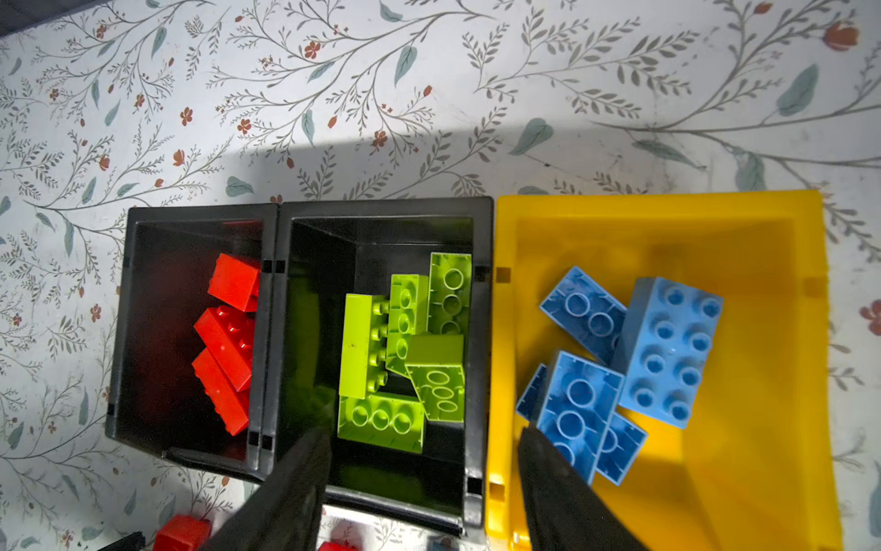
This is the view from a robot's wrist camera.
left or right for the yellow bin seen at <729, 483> Right, that's it.
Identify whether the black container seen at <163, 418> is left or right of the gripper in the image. Left for the black container seen at <163, 418>.
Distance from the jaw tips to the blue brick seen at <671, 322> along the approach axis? 6.1 cm more.
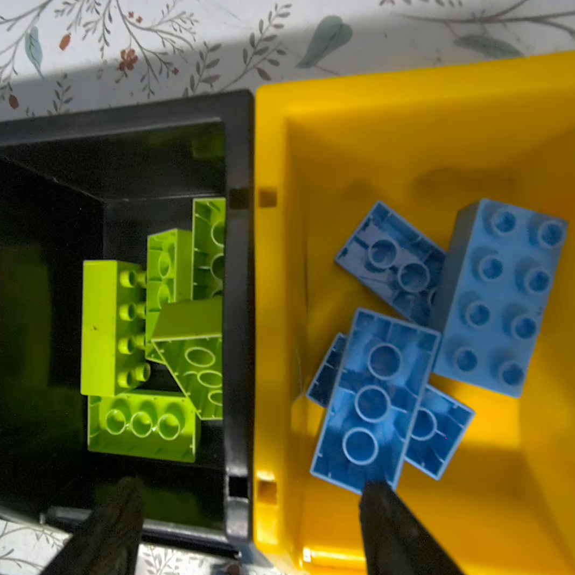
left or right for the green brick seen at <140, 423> Left, that's it.
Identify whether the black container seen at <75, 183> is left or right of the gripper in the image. Left for the black container seen at <75, 183>.
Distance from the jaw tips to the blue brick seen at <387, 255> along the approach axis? 9.5 cm more.
